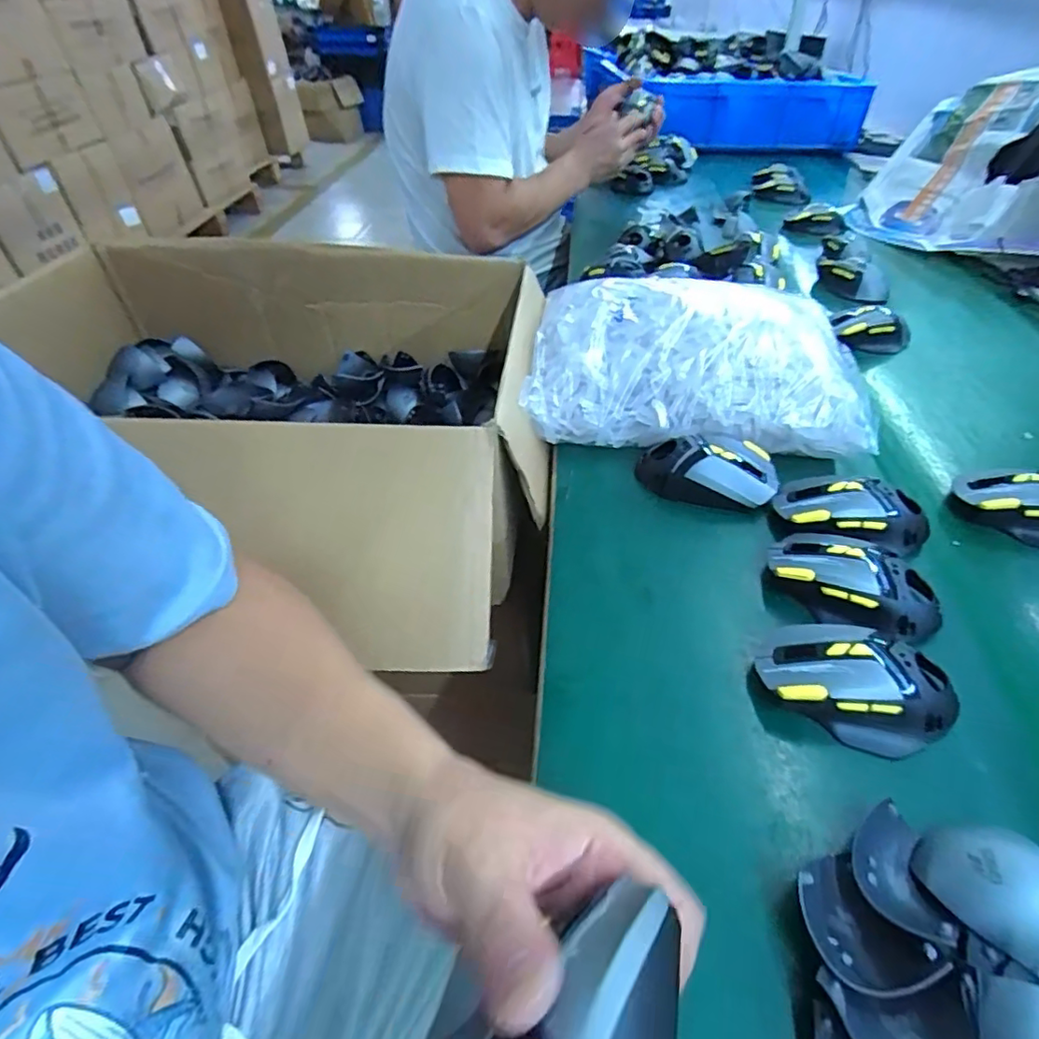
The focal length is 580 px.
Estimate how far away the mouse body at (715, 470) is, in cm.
50.8
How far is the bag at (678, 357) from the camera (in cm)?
58.2
